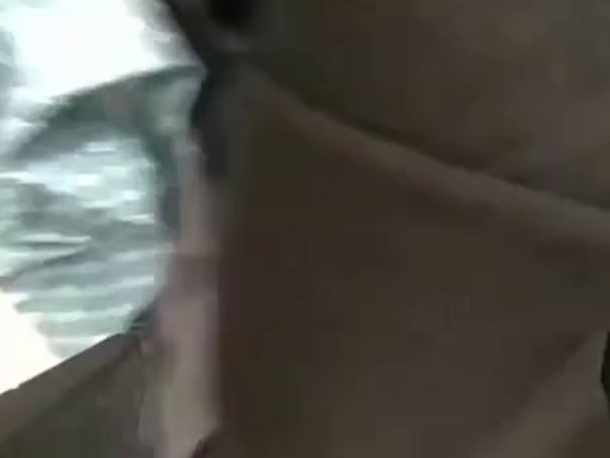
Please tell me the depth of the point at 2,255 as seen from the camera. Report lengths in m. around 0.211 m
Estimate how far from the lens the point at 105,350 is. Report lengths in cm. around 9.8 cm
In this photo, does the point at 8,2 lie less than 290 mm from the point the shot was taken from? yes
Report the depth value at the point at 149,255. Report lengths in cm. around 18.7 cm
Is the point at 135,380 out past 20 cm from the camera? no
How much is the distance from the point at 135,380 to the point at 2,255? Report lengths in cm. around 13.0 cm
